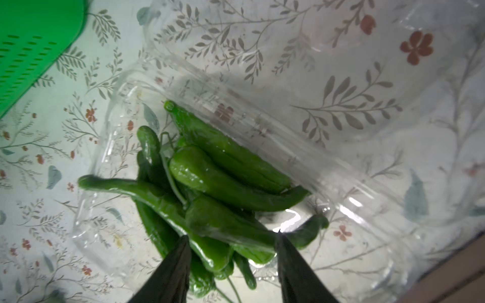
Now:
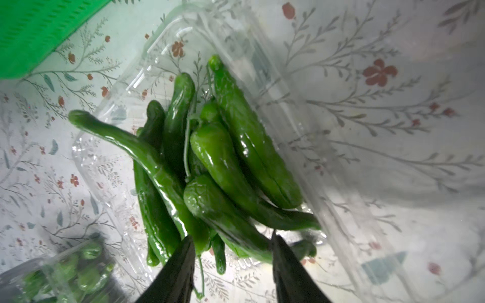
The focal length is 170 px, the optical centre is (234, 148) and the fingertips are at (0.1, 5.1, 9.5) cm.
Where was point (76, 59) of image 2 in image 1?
[10, 136]
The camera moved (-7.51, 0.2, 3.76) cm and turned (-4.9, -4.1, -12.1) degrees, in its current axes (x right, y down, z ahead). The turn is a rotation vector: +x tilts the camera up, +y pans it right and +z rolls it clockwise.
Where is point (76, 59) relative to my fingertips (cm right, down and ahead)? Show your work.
Match in image 1: (10, 136)
Lens distortion: small
With the camera's turn undone = (10, 136) rotated by (4.9, 4.1, 12.1) degrees = (45, 80)
Shift in x = 45 − 76 = -31 px
Pixels from centre = 45 − 234 = -189 px
Depth = (focal length × move right − pixels from centre × move ahead) ÷ shift = (170 × (-7.51) − (-189) × 3.76) ÷ (-31) = (-1276.7 − (-710.64)) ÷ (-31) = -566.06 ÷ (-31) = 18.3 cm
Right of the camera ≈ -17.1 cm
Down from the camera ≈ -9.0 cm
Offset = (right, down, depth) − fingertips = (-17.1, -9.0, 18.3) − (0.1, 5.1, 9.5) = (-17.2, -14.1, 8.8) cm
If I closed now, would that point be between the fingertips? no
